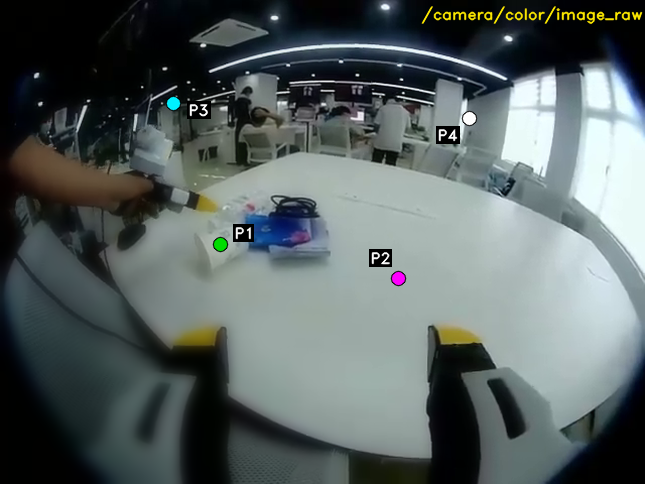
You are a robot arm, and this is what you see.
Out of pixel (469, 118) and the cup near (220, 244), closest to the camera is the cup near (220, 244).
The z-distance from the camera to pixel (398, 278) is 33.9 centimetres.
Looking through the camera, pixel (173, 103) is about 402.7 centimetres away.
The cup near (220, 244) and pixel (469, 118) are 632.7 centimetres apart.
